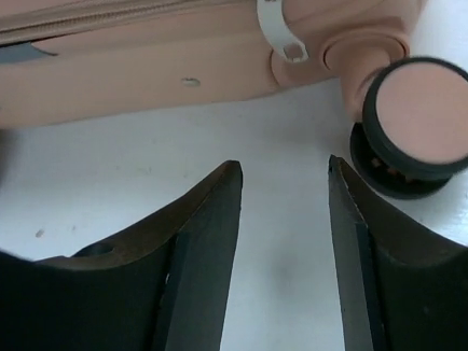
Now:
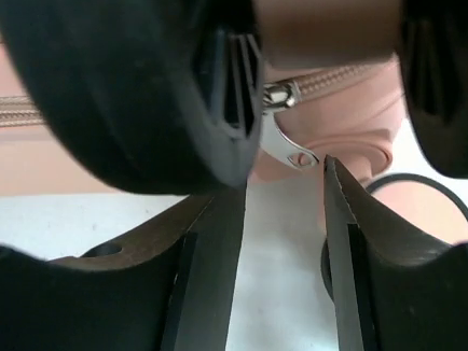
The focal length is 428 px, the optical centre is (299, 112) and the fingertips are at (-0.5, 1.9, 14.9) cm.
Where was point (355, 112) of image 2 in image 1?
out of view
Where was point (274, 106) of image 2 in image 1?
out of view
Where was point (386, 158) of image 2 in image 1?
[403, 49]
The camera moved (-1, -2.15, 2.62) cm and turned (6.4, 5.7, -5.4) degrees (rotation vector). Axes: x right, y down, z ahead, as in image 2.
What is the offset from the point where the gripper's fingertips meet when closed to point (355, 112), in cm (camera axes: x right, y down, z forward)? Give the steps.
Match in image 1: out of view, so can't triangulate
Depth ≈ 14.7 cm
Right of the camera = (x − centre x) × depth / focal length = (355 − 299) × 14.7 / 428 = 1.9 cm
Down from the camera = (y − centre y) × depth / focal length = (112 − 112) × 14.7 / 428 = 0.0 cm
Offset = (right, down, depth) − fingertips = (1.9, 0.0, 14.7) − (-0.5, 1.9, 14.9) = (2.4, -1.9, -0.2) cm
Between the fingers? maybe
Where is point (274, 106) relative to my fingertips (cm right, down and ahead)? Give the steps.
Match in image 1: out of view, so can't triangulate
Depth ≈ 13.1 cm
Right of the camera = (x − centre x) × depth / focal length = (274 − 299) × 13.1 / 428 = -0.8 cm
Down from the camera = (y − centre y) × depth / focal length = (106 − 112) × 13.1 / 428 = -0.2 cm
Offset = (right, down, depth) − fingertips = (-0.8, -0.2, 13.1) − (-0.5, 1.9, 14.9) = (-0.3, -2.1, -1.8) cm
Between the fingers? no
